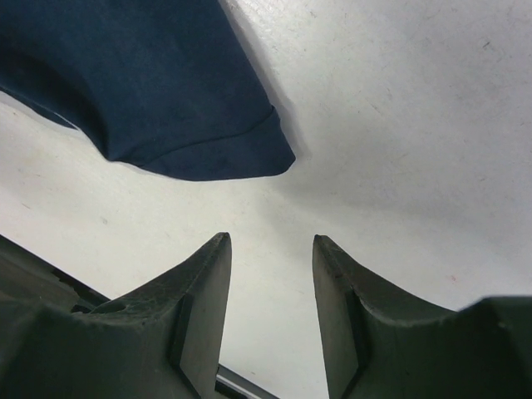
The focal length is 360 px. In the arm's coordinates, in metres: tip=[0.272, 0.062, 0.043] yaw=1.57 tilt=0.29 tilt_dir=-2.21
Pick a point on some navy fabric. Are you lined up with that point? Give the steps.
Navy fabric: pixel (129, 68)
Spot straight below the gripper: (287, 193)
Error right in the picture ≈ -0.065 m
Error up in the picture ≈ 0.057 m
Picture right, in the arm's axes = (cos(yaw), sin(yaw)) = (cos(1.57), sin(1.57)) = (0.001, 1.000)
Picture up, in the arm's axes = (-sin(yaw), cos(yaw)) = (-1.000, 0.001)
Move = error right * picture right + error up * picture up = -0.065 * (0.001, 1.000) + 0.057 * (-1.000, 0.001) = (-0.057, -0.065) m
Goal = tip + move = (0.272, 0.062) + (-0.057, -0.065) = (0.215, -0.003) m
Length of the move = sqrt((-0.057)^2 + (-0.065)^2) = 0.086 m
Lined up (within 0.02 m)? 0.086 >= 0.02, so no
